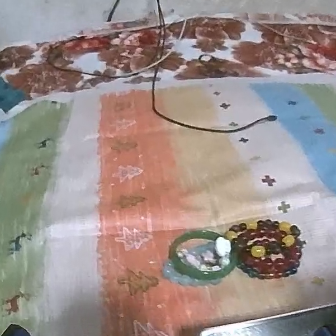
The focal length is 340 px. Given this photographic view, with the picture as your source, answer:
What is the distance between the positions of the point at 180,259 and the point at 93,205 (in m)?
0.144

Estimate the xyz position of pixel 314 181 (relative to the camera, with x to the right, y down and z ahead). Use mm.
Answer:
(206, 14, 456)

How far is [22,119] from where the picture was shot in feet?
2.133

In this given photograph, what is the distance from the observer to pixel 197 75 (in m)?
0.784

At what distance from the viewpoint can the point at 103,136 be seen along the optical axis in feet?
1.883

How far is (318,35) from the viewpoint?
3.027 feet

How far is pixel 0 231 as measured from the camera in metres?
0.405

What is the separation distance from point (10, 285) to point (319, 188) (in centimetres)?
41.2

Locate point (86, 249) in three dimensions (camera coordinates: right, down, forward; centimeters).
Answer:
(-9.2, 9.1, 37.4)

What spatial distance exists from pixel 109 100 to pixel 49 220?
1.119 feet

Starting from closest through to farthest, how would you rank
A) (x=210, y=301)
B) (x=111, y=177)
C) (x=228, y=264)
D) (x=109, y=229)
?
(x=210, y=301)
(x=228, y=264)
(x=109, y=229)
(x=111, y=177)

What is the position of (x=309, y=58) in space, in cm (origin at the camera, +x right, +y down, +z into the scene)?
(38.0, -31.7, 86.1)

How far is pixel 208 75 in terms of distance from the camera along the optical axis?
78.6 cm

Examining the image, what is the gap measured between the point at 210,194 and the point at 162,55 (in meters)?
0.535

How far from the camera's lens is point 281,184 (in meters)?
0.452

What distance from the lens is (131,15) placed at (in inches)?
38.49

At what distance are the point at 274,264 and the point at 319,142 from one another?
0.276 metres

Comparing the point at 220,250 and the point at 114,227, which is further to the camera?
the point at 114,227

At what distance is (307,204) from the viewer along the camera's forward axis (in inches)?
16.32

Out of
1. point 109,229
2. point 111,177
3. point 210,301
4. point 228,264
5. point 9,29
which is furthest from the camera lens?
point 9,29

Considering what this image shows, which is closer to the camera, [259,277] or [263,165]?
[259,277]

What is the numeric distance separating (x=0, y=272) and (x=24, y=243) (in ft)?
0.155
